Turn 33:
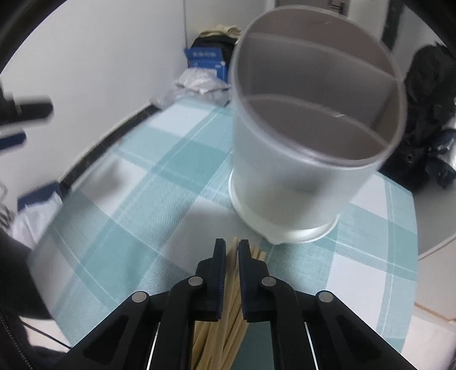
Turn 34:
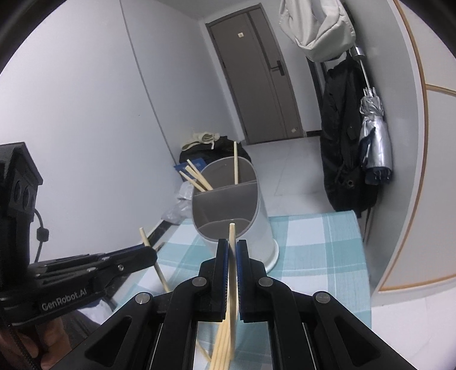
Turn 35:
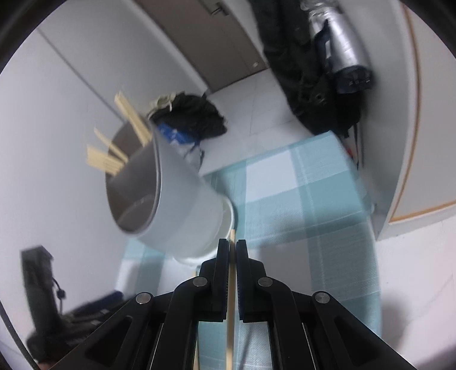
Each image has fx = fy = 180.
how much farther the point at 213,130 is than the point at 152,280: 107.0 cm
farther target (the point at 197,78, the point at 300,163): The point at 197,78
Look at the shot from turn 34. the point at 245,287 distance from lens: 7.2 cm
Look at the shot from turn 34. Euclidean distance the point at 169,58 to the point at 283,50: 139.0 cm
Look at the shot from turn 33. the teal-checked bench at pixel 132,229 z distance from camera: 15.4 cm
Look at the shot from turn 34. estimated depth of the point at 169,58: 143.8 cm
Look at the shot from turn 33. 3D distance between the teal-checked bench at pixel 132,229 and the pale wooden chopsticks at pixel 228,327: 12.0 cm
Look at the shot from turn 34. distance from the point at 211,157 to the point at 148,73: 92.0 cm
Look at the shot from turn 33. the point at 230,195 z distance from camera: 17.5 cm
